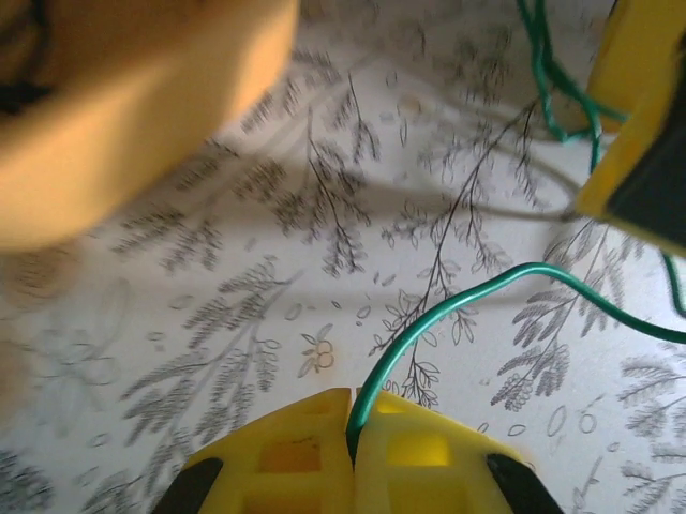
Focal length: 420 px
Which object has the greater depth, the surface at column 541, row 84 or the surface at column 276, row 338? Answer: The surface at column 541, row 84
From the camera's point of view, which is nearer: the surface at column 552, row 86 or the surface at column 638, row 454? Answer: The surface at column 638, row 454
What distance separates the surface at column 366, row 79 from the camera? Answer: Around 157 mm
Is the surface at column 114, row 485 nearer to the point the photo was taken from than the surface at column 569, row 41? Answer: Yes
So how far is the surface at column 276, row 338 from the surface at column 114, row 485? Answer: Around 64 mm
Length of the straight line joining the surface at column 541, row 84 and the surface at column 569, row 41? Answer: Around 25 mm
